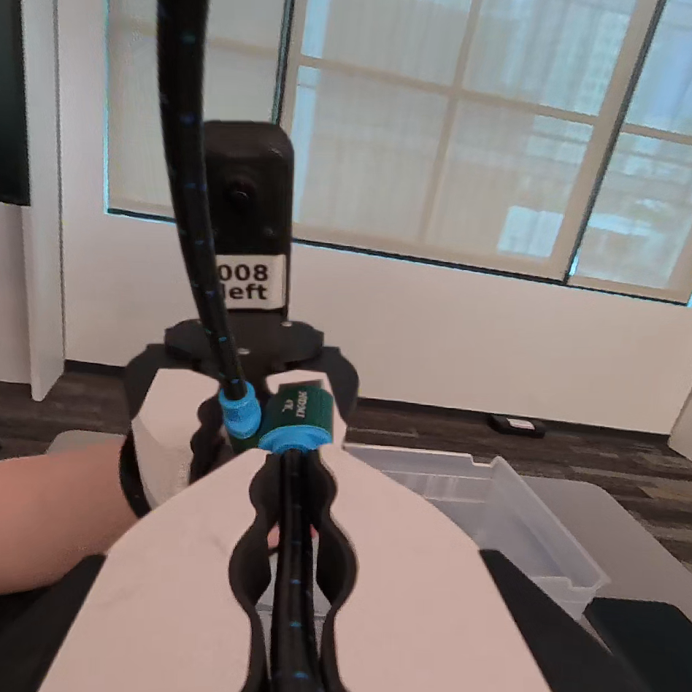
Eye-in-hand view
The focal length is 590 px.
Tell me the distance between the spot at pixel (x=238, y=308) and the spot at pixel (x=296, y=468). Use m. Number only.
0.18
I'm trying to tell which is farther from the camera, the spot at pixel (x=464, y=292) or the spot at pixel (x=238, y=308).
spot at pixel (x=464, y=292)
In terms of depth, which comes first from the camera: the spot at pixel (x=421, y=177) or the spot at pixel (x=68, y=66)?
spot at pixel (x=68, y=66)
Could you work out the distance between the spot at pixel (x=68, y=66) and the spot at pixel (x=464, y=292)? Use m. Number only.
1.96
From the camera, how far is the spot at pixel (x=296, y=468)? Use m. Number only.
0.13
